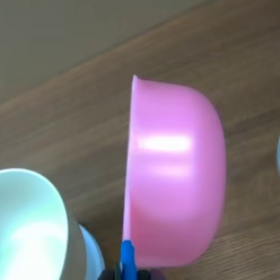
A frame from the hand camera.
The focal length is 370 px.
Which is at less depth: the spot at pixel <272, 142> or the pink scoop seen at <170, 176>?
The pink scoop seen at <170, 176>
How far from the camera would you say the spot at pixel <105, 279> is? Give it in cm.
8 cm
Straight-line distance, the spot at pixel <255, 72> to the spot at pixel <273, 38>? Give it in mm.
54 mm
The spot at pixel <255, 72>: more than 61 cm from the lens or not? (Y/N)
N
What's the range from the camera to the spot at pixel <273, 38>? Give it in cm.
43 cm
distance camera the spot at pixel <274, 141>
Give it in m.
0.36 m
